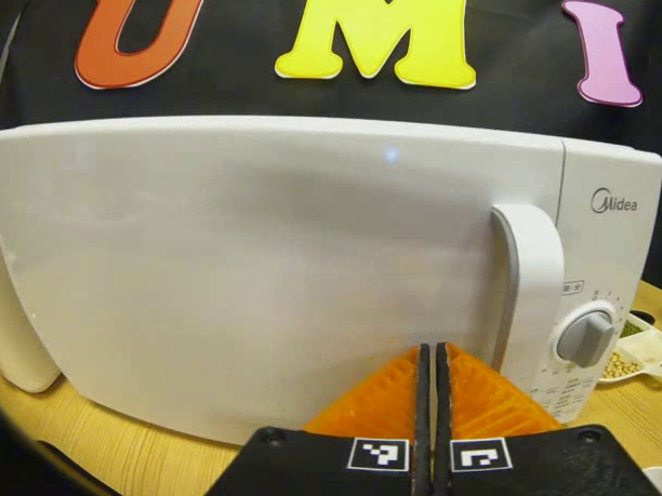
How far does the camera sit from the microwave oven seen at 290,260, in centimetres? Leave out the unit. 13.6
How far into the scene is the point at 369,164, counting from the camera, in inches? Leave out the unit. 4.7
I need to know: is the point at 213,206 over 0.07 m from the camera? yes
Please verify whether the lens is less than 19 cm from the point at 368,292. yes
